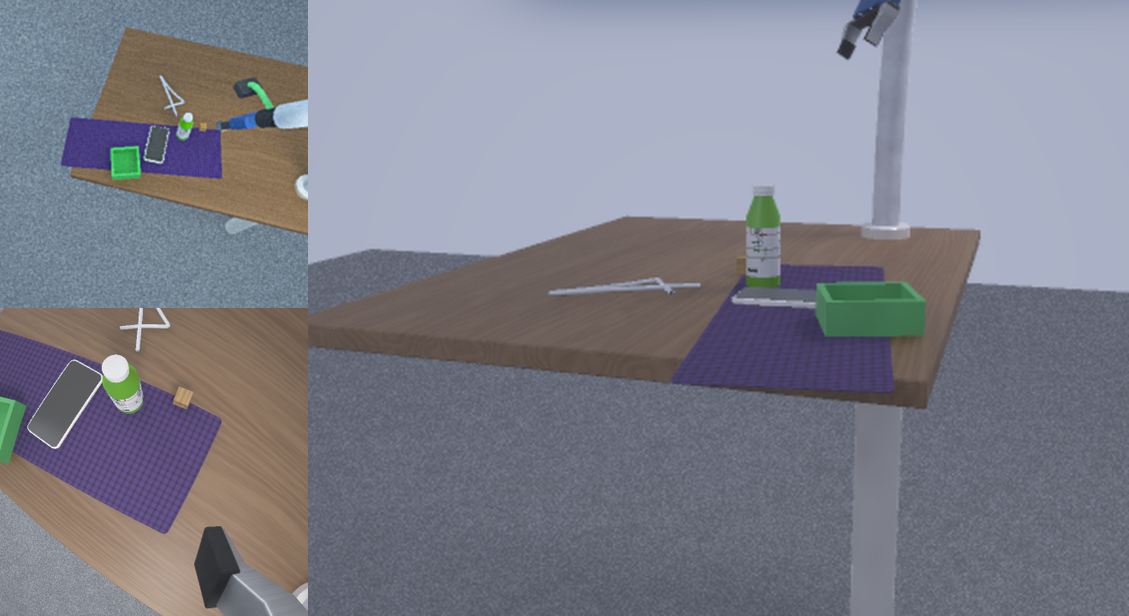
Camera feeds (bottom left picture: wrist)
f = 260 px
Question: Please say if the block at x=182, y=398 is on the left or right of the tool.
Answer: right

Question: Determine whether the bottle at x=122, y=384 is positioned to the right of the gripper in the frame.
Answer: yes

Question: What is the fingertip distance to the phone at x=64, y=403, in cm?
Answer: 36.7 cm

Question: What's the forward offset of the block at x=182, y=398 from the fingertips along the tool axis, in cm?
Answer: 31.6 cm

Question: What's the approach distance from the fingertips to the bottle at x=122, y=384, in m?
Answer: 0.242 m

